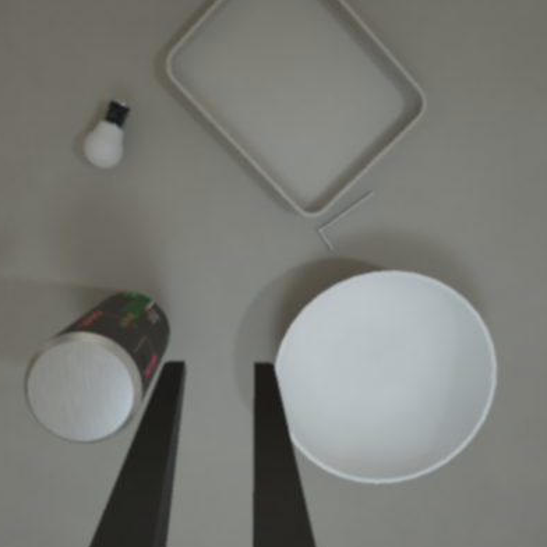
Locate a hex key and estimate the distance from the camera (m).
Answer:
[339, 216], 0.357 m

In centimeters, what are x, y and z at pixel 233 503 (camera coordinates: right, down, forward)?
(-3.6, 20.2, 39.0)

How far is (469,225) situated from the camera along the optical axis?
1.217 feet

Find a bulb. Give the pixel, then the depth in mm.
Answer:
[108, 137], 313 mm

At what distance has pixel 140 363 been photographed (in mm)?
252

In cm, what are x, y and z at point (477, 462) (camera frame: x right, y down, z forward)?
(17.6, 16.5, 40.4)

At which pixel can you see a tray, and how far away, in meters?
(295,80), 0.339 meters

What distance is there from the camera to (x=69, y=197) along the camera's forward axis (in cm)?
33.9

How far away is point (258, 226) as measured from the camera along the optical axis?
1.168 ft

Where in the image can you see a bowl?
(385, 377)

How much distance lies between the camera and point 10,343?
0.352 meters

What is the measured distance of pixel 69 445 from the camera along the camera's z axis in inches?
14.54

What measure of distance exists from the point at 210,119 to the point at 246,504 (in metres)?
0.323

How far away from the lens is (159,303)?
358mm

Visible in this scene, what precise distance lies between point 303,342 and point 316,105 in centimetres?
18.2

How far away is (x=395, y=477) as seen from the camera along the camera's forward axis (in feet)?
1.154

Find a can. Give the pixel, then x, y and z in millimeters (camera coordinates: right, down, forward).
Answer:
(98,369), at (-96, 53, 238)
